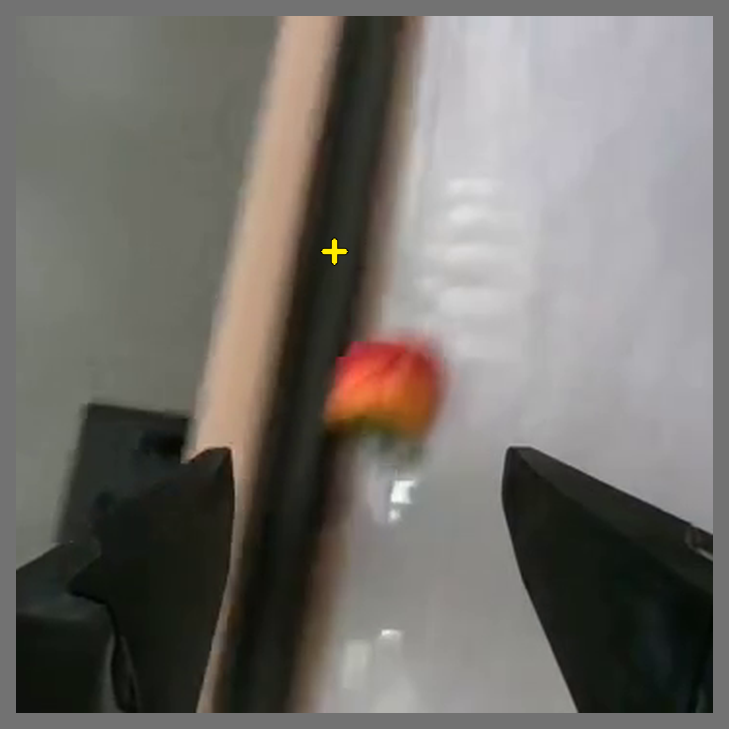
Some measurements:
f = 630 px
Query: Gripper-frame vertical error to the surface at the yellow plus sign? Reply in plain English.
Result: Jog 2.5 cm up.
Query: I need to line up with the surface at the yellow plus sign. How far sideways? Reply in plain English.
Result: Estimate: 0.3 cm left.
